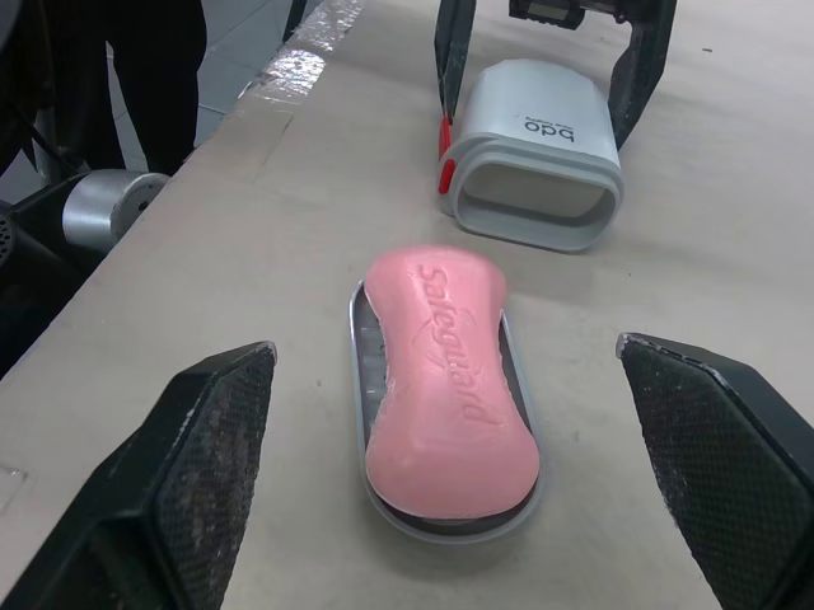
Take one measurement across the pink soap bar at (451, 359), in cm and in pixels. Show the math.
Physical size ≈ 8.2 cm
Opposite edges: (451, 246), (453, 517)
Apparent size = √((453 − 451)² + (517 − 246)²) = 271 px
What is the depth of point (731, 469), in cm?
6.8
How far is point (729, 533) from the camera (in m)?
0.068
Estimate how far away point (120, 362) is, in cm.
15.7
